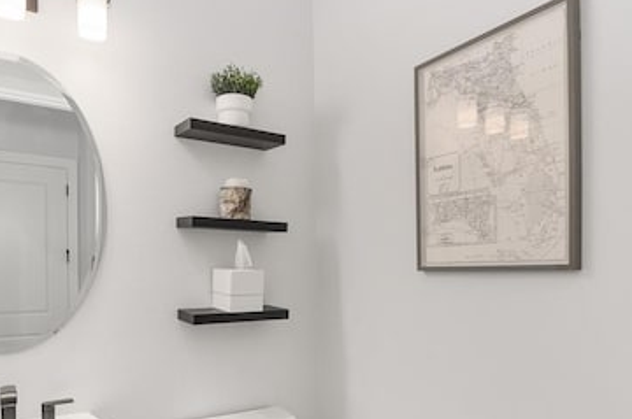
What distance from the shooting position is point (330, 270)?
6.38 ft

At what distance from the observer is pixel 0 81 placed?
4.44 feet

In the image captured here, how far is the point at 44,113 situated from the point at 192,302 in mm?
788

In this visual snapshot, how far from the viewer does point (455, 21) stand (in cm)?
160

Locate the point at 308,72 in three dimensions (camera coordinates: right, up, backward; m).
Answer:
(-0.06, 0.57, -2.12)

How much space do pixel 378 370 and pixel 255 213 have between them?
755mm

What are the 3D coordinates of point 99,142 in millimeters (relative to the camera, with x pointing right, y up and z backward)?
(-718, 216, -1500)

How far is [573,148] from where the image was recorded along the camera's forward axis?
4.13ft

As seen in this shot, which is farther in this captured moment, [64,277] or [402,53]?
[402,53]

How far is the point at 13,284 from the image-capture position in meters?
1.31

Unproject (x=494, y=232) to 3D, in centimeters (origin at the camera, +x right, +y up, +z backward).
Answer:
(48, -7, -141)

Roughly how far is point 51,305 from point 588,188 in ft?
4.93

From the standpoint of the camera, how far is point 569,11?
4.25 ft

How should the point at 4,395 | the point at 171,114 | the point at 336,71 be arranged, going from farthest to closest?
the point at 336,71, the point at 171,114, the point at 4,395

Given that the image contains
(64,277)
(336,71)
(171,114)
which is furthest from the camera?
(336,71)

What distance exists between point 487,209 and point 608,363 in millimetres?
481

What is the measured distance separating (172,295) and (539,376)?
1.13m

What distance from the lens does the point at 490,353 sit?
54.8 inches

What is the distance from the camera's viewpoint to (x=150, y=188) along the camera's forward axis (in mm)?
1595

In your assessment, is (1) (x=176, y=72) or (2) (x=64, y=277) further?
(1) (x=176, y=72)

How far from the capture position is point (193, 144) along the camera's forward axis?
1.72m

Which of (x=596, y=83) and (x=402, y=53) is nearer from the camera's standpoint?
(x=596, y=83)

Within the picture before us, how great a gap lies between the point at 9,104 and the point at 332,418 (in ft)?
5.34
